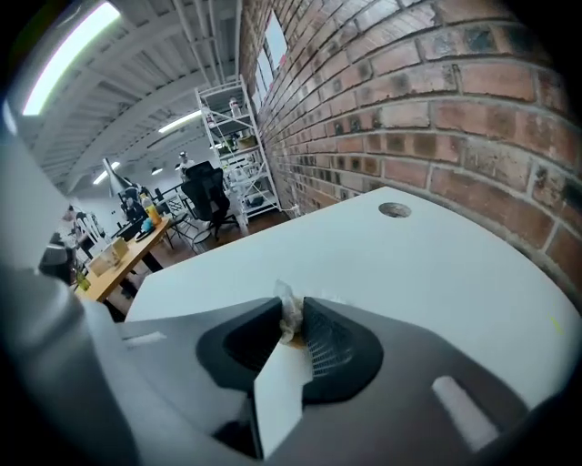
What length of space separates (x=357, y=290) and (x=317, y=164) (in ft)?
1.980

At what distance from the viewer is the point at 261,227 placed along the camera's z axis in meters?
1.902

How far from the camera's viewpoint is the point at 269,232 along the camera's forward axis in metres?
0.242

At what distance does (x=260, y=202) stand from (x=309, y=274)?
2.142 meters

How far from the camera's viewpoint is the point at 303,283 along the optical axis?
14.2 centimetres

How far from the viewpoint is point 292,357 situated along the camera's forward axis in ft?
0.278

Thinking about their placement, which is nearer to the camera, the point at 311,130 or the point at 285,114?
the point at 311,130

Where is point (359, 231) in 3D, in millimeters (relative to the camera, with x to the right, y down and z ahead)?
(97, 0, 189)

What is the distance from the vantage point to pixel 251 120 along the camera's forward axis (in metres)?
1.455

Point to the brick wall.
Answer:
[410,109]

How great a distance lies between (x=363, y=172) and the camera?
362 millimetres

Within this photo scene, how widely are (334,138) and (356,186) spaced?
0.184 m

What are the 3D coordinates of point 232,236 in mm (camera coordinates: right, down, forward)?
(-873, 61, 1880)

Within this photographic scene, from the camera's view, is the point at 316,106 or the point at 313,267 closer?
the point at 313,267

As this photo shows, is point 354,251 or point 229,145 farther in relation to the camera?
point 229,145

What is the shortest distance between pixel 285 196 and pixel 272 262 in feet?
4.602

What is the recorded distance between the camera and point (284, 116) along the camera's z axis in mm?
702

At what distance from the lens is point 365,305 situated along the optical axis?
0.348ft
